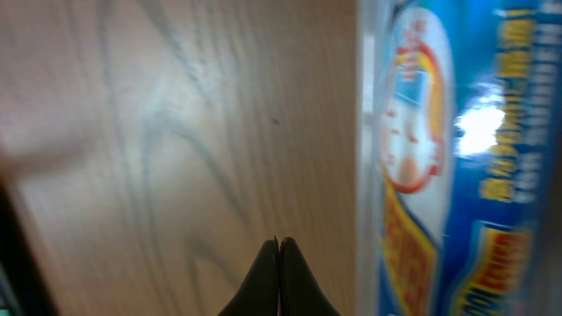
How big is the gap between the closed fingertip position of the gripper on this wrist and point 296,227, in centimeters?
10.3

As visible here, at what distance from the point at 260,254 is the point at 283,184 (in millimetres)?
111

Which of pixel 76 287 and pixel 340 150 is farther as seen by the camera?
pixel 76 287

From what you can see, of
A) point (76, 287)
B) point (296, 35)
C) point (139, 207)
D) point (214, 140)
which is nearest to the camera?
point (296, 35)

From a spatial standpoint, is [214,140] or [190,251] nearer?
[214,140]

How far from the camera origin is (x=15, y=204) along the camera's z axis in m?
0.235

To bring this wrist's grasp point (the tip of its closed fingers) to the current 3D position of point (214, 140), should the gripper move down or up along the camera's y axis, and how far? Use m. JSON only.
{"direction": "up", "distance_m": 0.046}

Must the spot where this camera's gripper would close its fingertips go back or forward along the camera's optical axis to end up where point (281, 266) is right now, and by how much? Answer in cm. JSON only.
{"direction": "back", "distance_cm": 2.1}

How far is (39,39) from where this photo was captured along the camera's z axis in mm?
199

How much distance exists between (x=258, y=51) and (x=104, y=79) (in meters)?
0.112

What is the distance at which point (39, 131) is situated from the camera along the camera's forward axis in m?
0.215

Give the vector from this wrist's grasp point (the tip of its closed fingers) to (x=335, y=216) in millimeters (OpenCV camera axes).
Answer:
(38, 5, 94)

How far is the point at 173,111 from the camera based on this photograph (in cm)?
19.3

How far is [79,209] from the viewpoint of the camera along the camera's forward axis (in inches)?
8.85

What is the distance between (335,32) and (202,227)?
0.159 meters

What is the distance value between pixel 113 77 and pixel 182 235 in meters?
0.122

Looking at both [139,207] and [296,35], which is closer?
[296,35]

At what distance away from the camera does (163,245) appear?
218 mm

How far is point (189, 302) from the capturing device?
0.741 feet

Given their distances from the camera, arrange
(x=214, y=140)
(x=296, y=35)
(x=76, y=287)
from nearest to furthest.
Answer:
1. (x=296, y=35)
2. (x=214, y=140)
3. (x=76, y=287)

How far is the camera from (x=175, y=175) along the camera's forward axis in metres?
0.203

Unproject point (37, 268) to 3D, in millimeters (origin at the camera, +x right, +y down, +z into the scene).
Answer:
(-210, 97, 246)

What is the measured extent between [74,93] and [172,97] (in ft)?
0.253

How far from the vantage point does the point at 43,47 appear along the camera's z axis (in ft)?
0.655

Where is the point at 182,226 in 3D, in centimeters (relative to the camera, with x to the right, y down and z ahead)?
(-7.2, 5.2, 21.2)

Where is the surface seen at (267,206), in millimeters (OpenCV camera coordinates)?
(-8, 34, 196)

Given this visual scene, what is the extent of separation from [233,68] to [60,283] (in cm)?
24.1
